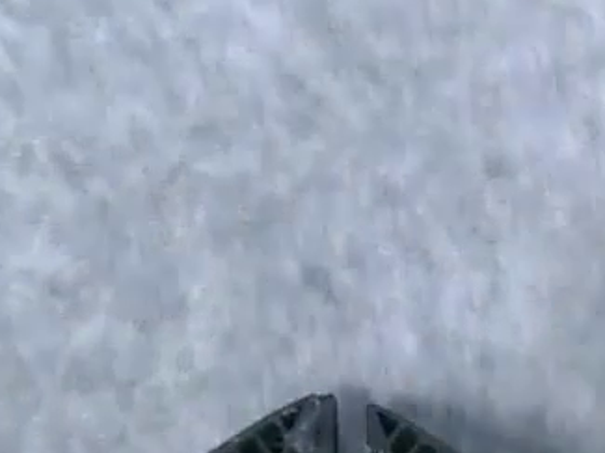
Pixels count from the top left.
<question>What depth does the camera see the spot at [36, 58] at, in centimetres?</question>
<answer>14.5</answer>
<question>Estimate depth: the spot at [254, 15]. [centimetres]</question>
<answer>14.8</answer>
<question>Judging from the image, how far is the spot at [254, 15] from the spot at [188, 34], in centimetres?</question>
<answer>1.1</answer>
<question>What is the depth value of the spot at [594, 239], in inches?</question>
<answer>5.6</answer>
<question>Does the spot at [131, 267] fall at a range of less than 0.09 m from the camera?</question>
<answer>no</answer>
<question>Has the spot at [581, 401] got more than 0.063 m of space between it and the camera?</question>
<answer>yes</answer>
